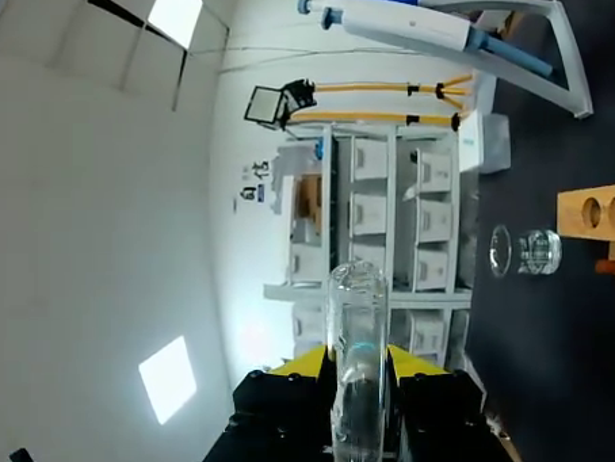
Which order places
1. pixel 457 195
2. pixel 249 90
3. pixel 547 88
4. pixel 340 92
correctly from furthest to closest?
pixel 249 90 > pixel 340 92 > pixel 457 195 > pixel 547 88

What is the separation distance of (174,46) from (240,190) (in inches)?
58.33

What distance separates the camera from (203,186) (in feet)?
8.557

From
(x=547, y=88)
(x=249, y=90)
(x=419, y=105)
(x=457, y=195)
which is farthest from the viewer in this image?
(x=249, y=90)

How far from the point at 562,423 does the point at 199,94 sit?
2.961m

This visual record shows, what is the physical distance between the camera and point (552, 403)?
203 millimetres

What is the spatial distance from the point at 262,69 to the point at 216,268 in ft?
6.468

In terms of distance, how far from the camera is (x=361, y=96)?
7.122 feet

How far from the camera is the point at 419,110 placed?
203.7 cm

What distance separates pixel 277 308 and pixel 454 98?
92.63 inches

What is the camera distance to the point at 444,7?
0.678 feet

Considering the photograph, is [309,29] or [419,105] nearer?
[419,105]

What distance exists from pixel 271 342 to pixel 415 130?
2295mm

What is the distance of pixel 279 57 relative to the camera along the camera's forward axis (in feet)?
7.789

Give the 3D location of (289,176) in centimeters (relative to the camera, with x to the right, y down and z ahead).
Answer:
(-13.5, -38.2, 200.8)

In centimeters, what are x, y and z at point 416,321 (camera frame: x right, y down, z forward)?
(70.3, 59.8, 171.2)

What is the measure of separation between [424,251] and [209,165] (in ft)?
6.917

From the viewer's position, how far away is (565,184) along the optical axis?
0.234 metres

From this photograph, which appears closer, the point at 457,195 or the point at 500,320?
the point at 500,320

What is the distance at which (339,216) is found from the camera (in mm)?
2274

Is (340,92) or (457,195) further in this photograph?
(340,92)

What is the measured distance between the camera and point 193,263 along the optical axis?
2.478 metres

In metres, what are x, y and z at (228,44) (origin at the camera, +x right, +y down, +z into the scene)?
(-0.947, -1.997, 2.537)
